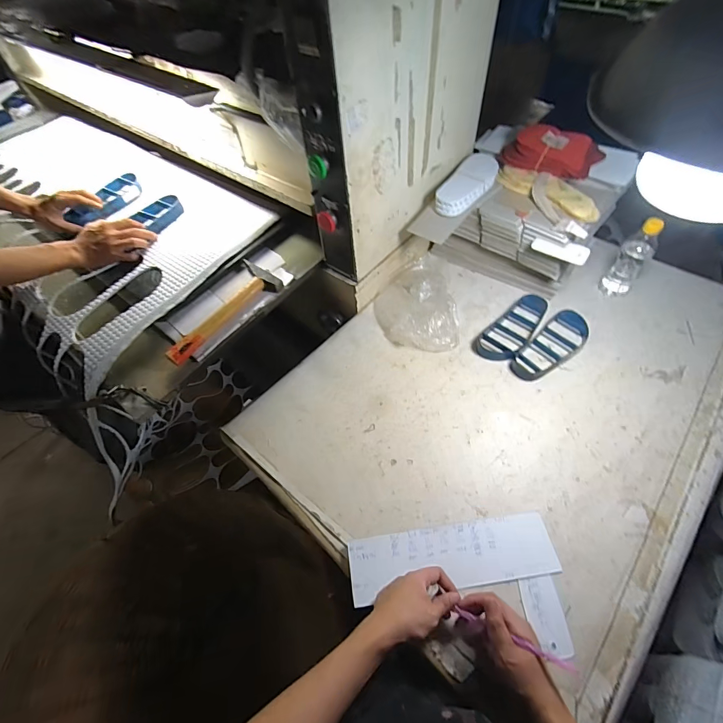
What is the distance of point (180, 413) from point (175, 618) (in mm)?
739

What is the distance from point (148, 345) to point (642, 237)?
3.419 ft

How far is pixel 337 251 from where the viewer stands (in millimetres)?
775

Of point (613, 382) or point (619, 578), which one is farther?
point (613, 382)

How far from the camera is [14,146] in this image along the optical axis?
1.21 meters

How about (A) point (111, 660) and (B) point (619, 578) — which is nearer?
(B) point (619, 578)

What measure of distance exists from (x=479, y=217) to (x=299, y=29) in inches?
19.77

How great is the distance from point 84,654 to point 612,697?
115.6cm

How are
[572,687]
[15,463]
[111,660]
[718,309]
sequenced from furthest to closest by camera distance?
[15,463] → [111,660] → [718,309] → [572,687]

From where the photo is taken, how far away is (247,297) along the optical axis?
0.76 m

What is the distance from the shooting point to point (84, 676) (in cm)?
92.8

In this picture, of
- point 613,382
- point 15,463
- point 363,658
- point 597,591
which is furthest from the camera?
point 15,463

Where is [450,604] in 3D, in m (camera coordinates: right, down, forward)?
(0.121, 0.332, 0.500)

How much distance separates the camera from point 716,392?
0.71 m

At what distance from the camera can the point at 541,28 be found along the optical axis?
199.9 cm

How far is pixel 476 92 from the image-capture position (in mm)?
806

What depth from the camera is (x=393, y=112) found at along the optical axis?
0.63 m

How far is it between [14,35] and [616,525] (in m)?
1.93

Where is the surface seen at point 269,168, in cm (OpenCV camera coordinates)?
(-19.9, -41.9, 79.5)

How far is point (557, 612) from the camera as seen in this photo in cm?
53.0

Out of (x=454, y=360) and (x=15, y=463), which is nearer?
(x=454, y=360)

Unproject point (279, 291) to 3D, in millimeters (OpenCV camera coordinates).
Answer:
(-174, -149, 777)

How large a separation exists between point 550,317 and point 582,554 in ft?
1.58
